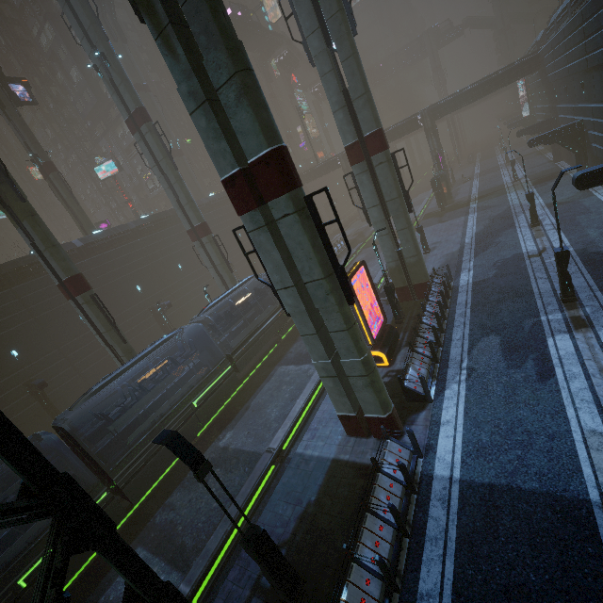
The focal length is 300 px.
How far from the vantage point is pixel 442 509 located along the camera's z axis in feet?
27.0

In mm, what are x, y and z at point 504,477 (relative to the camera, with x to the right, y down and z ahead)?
(5577, 4826, 8281)

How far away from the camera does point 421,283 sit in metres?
18.6

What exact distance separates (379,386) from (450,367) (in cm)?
467

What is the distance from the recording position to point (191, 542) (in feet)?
39.0

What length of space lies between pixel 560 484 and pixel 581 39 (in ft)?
95.9

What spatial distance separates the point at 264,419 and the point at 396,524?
1003 centimetres

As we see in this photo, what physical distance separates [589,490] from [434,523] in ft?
12.2

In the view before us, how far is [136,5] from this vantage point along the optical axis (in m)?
7.64

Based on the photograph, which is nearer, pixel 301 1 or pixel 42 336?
pixel 301 1

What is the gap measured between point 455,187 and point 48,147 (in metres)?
76.6

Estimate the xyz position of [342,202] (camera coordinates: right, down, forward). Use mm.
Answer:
(10612, -25736, 78062)

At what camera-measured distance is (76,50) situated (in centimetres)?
4562

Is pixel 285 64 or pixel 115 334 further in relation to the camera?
pixel 285 64

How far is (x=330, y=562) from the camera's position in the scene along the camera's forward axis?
8211 millimetres

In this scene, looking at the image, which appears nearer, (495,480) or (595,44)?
(495,480)

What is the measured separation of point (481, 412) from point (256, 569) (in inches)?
341

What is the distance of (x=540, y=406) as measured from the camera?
31.6ft

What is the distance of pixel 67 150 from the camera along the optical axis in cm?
5847

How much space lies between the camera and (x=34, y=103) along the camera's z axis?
104 ft

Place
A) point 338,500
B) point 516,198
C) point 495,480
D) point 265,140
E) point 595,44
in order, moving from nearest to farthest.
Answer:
point 265,140
point 495,480
point 338,500
point 595,44
point 516,198

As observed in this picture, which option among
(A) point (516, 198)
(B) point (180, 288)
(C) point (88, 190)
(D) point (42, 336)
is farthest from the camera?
(C) point (88, 190)

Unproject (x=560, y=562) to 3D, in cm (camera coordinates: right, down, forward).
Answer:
(550, 554, 641)
